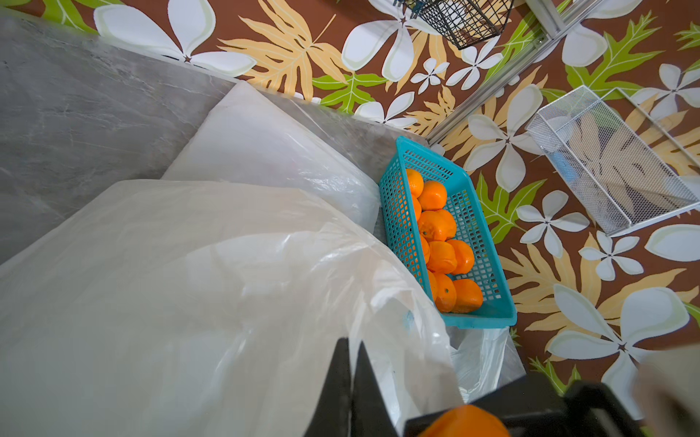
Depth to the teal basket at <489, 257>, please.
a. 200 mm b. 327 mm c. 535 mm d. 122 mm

c

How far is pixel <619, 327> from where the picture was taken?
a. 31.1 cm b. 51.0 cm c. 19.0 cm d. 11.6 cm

b

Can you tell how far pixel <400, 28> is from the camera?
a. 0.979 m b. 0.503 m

b

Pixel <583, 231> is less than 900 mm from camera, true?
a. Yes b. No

a

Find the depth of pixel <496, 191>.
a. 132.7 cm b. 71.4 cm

b

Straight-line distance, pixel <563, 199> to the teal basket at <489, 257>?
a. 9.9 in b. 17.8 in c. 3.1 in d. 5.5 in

a

